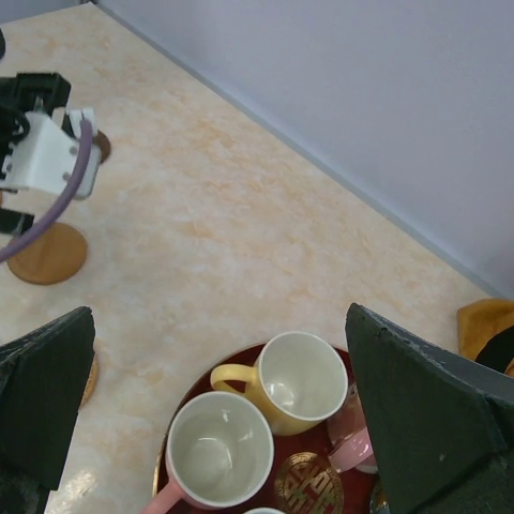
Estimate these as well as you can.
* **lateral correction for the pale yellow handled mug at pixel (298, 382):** Right 72 millimeters
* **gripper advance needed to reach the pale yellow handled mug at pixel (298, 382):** 101 millimeters
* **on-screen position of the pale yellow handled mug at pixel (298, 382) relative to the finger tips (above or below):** Below
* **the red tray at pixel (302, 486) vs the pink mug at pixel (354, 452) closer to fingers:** The pink mug
